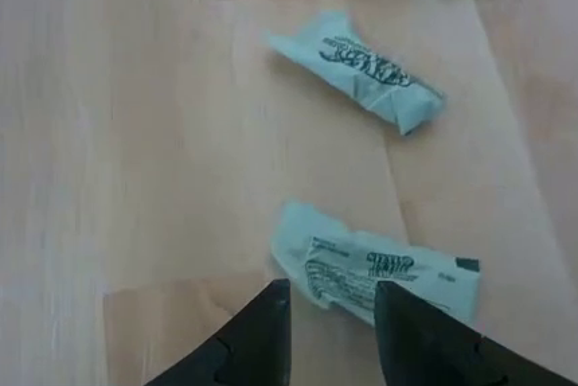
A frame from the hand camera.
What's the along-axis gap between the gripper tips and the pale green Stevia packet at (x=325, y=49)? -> Around 2.0 inches
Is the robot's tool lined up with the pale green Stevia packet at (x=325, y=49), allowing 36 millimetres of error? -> No
